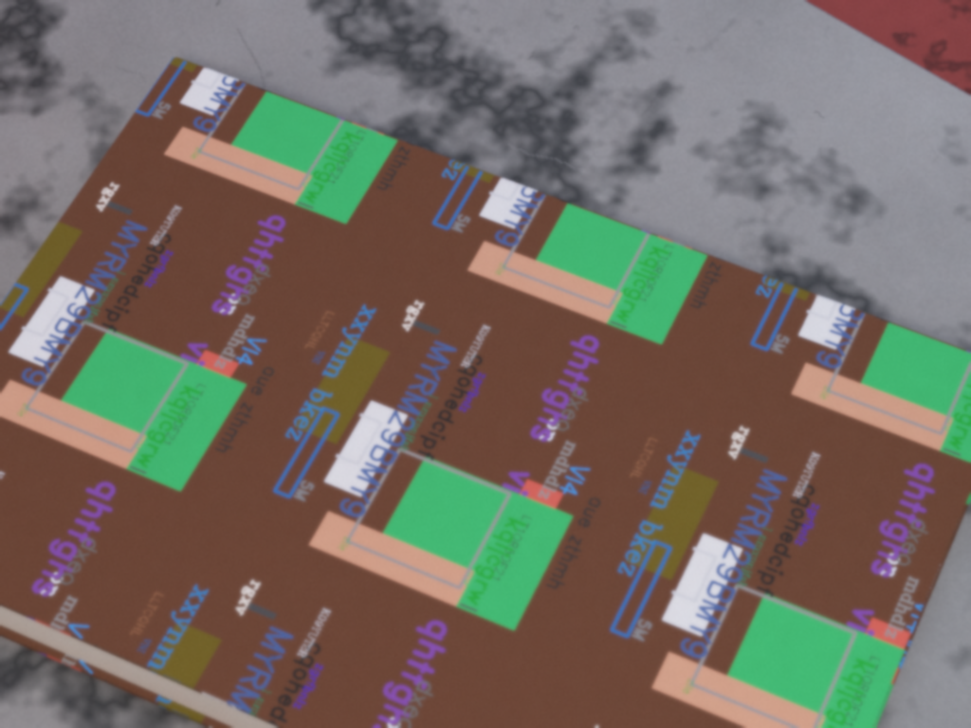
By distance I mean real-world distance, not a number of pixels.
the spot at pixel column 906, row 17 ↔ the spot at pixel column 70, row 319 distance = 47 inches
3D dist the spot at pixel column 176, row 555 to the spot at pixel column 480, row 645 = 2 inches
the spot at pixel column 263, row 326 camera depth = 17 inches
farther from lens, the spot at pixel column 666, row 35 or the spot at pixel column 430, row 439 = the spot at pixel column 666, row 35
